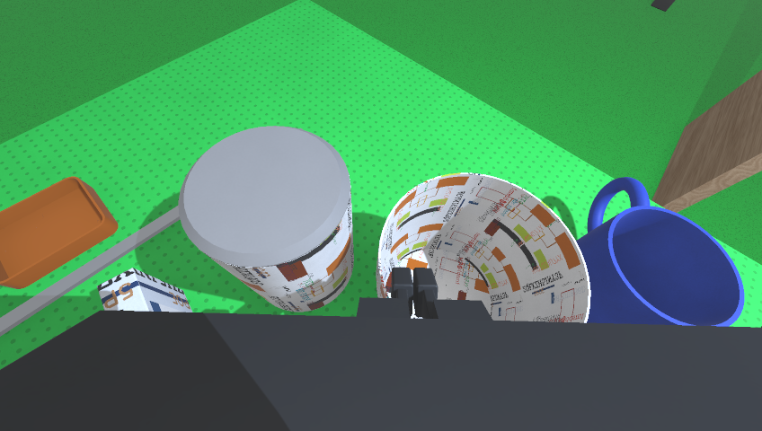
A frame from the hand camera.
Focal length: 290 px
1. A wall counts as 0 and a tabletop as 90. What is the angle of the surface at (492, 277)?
around 11 degrees
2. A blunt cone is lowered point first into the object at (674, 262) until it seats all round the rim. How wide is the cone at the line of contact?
around 7 centimeters
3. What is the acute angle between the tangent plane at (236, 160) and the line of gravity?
around 90 degrees
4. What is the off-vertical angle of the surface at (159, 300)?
around 0 degrees
